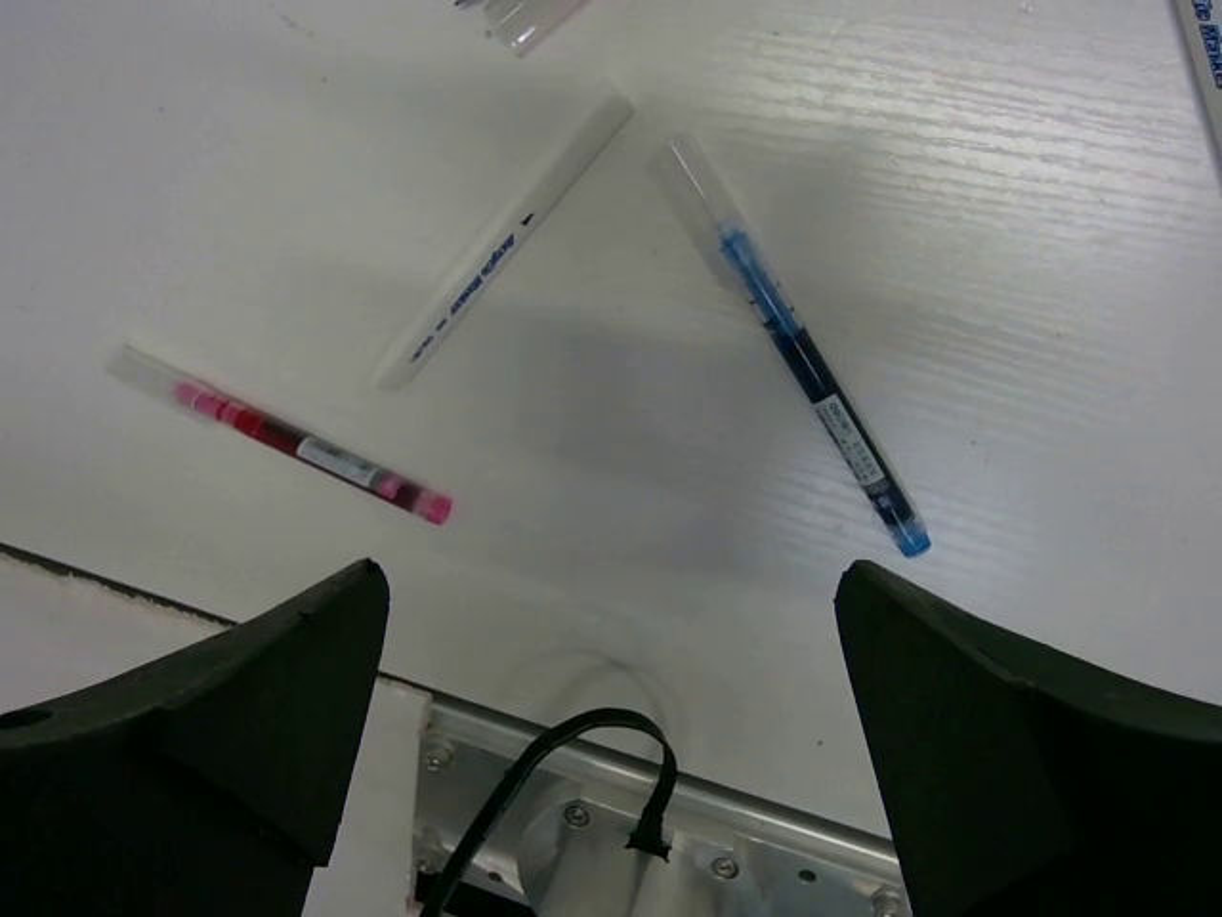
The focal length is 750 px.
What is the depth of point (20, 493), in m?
0.327
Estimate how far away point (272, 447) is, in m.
0.284
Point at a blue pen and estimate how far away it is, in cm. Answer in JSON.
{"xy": [707, 209], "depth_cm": 21.5}
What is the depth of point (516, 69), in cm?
21.5
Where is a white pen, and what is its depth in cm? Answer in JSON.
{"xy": [503, 237], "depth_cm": 23.3}
